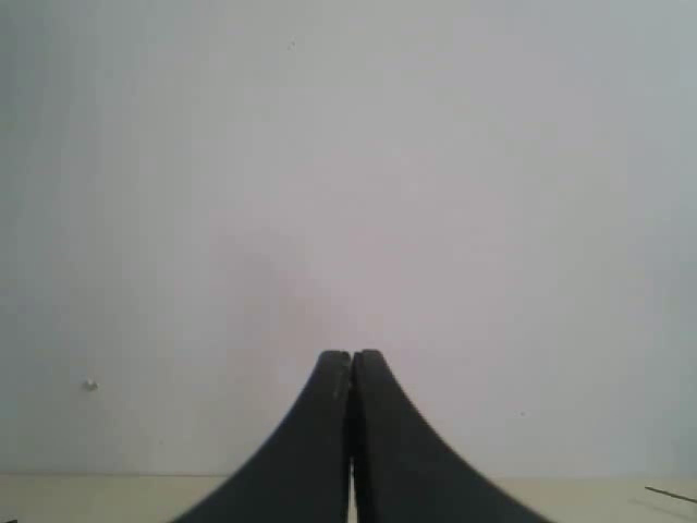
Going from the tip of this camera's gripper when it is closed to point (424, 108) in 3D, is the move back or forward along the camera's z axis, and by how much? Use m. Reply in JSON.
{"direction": "forward", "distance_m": 0.490}

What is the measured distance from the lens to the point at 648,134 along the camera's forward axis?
590 mm

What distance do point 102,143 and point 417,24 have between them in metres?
0.397

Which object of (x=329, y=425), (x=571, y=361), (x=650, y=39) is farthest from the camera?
(x=571, y=361)

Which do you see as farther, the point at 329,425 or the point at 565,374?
the point at 565,374

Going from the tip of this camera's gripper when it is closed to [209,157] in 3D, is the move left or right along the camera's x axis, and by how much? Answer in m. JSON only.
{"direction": "left", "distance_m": 0.166}

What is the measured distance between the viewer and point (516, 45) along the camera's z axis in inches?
23.22

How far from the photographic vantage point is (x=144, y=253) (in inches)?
26.43

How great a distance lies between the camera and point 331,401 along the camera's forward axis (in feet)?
0.302

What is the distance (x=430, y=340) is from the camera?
0.649 meters

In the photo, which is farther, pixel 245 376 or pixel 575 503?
pixel 245 376

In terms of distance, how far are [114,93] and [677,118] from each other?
638mm

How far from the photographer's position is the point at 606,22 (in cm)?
57.8

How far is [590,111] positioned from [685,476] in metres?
0.443

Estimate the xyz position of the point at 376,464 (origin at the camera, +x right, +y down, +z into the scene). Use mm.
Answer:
(4, 31, 74)

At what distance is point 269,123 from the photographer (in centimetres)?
63.2

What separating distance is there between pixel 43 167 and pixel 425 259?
48.2cm

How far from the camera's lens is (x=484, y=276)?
63.1 centimetres

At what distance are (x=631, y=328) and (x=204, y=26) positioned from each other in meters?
0.601

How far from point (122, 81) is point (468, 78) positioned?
40.4 cm

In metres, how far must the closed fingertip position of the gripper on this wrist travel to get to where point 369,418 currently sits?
0.033

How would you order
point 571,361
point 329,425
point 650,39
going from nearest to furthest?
1. point 329,425
2. point 650,39
3. point 571,361

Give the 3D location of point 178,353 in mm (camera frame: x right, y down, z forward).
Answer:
(-215, 144, 687)

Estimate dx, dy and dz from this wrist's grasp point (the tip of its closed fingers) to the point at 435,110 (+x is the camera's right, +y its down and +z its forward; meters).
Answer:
(0.099, -0.181, 0.489)

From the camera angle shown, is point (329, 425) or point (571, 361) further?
point (571, 361)

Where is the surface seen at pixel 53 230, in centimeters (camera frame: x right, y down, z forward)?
(-36.7, -1.3, 67.8)

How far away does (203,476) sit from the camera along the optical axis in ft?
2.255
